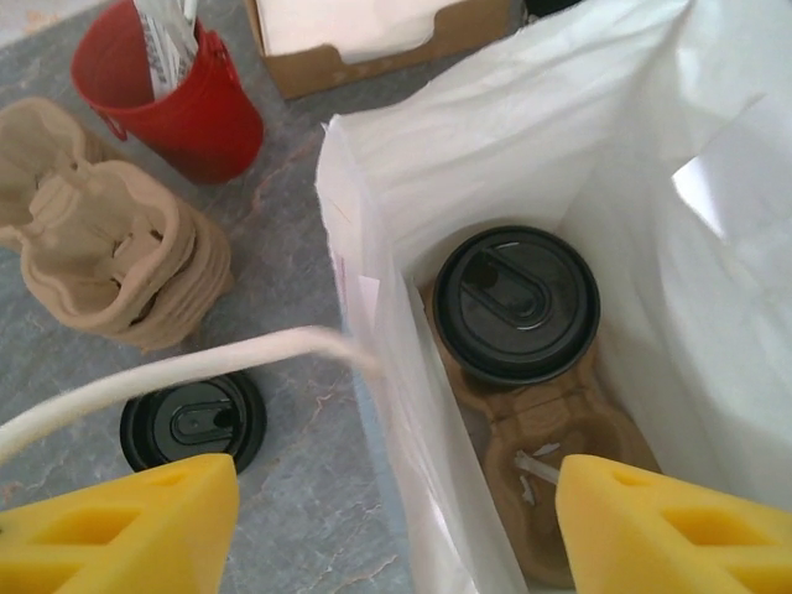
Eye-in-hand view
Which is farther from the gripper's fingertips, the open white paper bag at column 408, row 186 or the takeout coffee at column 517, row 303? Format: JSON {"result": "takeout coffee"}
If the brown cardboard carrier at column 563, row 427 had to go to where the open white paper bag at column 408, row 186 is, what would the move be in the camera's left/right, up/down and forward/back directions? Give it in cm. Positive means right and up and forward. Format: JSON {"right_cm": -10.8, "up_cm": 12.9, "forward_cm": -13.6}
